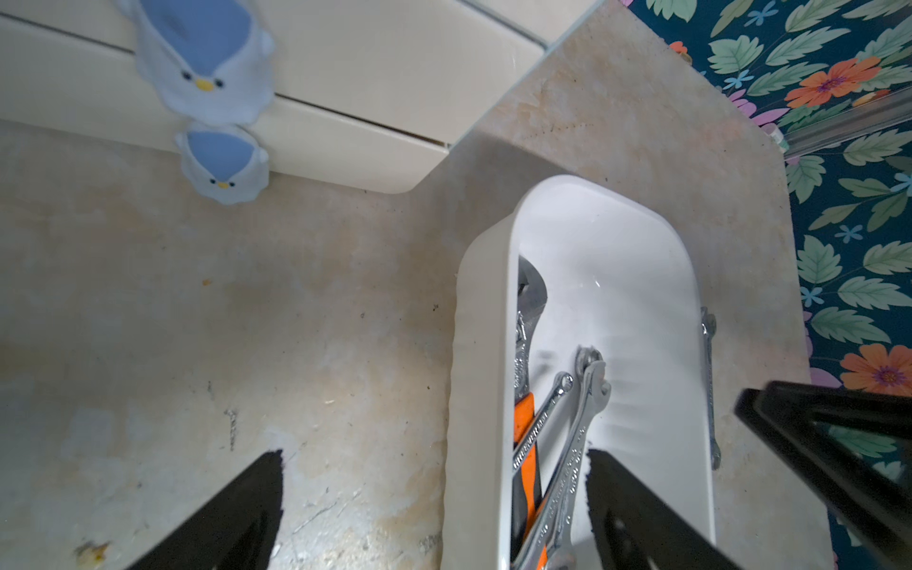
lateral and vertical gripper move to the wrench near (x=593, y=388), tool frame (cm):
right by 10.7, then down by 7.5
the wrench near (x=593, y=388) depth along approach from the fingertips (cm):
10.9
